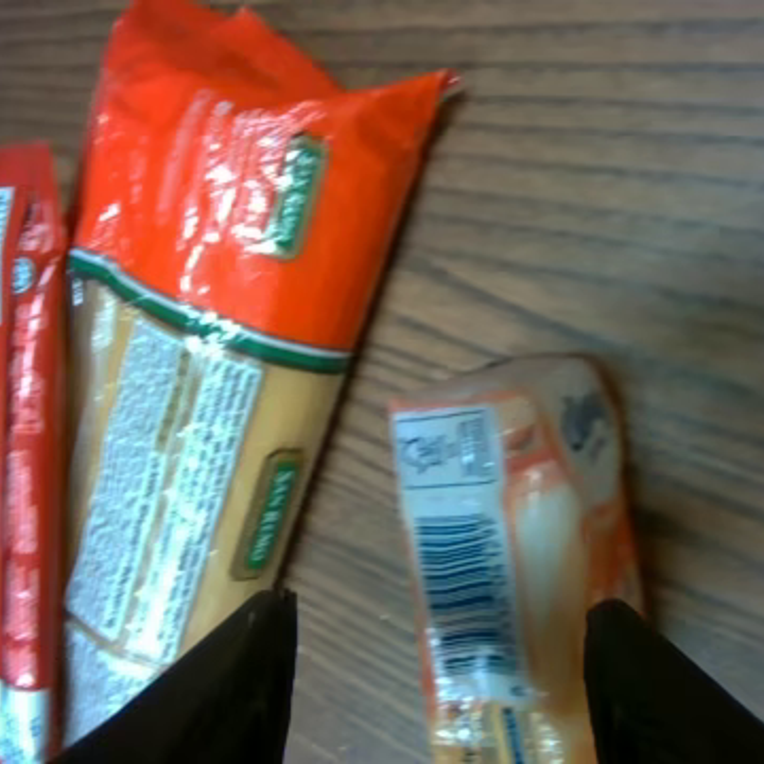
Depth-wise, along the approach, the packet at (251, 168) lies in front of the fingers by 6.9cm.
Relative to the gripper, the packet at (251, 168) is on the left.
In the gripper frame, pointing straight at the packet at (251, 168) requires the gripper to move up.
